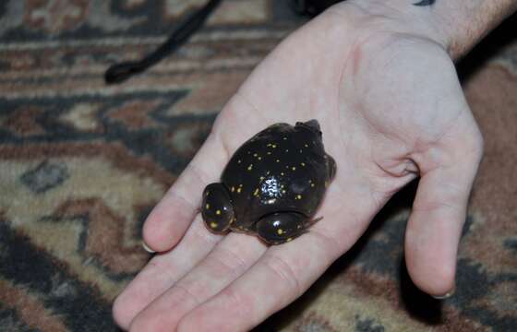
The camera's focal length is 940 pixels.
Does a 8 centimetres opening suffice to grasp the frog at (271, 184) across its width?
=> yes
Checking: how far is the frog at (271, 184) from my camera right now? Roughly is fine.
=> ~39 centimetres
